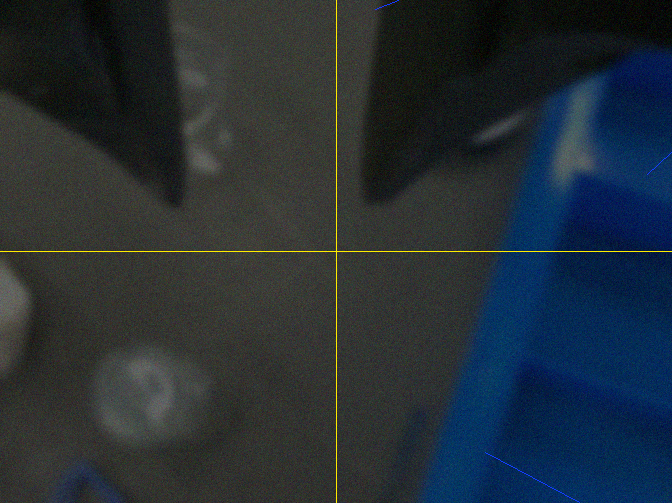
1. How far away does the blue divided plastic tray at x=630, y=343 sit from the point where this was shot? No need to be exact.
about 34 cm
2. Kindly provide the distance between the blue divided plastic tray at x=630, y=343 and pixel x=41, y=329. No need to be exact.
about 30 cm
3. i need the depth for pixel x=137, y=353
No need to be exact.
about 25 cm
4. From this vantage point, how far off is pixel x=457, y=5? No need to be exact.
about 8 cm
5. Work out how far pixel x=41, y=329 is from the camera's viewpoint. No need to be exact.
about 34 cm
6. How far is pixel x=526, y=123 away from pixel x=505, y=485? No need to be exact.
about 19 cm
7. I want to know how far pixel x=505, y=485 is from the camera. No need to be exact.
about 32 cm
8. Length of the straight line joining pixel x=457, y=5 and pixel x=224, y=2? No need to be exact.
about 34 cm
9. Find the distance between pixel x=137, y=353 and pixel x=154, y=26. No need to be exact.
about 17 cm
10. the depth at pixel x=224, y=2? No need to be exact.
about 38 cm
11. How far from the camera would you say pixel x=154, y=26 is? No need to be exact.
about 11 cm
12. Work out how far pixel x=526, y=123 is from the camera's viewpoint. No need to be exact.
about 37 cm
